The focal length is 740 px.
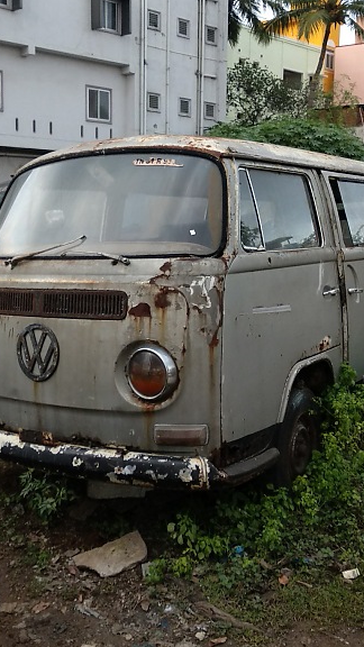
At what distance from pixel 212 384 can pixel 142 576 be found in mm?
1019

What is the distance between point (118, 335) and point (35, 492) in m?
1.31

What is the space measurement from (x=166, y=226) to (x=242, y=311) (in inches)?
22.4

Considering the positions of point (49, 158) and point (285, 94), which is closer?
point (49, 158)

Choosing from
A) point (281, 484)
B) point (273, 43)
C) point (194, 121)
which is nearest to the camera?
point (281, 484)

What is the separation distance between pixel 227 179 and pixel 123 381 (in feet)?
3.69

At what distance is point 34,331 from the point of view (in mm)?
3591

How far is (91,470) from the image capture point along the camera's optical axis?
3406 millimetres

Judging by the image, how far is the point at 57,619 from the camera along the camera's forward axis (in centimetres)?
335

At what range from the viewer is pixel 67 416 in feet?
11.7

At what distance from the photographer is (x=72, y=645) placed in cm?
317

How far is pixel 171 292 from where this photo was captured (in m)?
3.31

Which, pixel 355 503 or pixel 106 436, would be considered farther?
pixel 355 503

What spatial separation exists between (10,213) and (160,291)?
1364mm

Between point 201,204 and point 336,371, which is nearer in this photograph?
point 201,204

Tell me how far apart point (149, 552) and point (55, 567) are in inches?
18.5

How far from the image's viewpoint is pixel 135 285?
336 centimetres

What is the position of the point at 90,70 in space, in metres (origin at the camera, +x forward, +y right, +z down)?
(24.89, -3.15, -8.70)

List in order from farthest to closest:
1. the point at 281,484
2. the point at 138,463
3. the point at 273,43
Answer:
the point at 273,43, the point at 281,484, the point at 138,463

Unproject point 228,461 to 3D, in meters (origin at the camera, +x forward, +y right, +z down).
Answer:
(3.45, 0.22, 0.63)

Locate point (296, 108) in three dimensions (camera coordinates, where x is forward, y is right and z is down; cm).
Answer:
(2828, 445, -838)

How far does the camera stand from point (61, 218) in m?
3.95

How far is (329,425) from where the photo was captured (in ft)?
14.6
